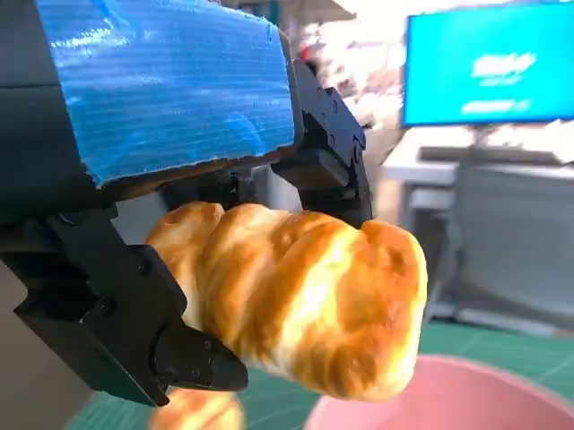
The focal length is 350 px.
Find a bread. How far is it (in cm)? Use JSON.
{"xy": [194, 409], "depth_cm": 28.5}
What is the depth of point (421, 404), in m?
0.275
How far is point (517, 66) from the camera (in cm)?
101.7
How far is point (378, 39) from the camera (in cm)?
287.1
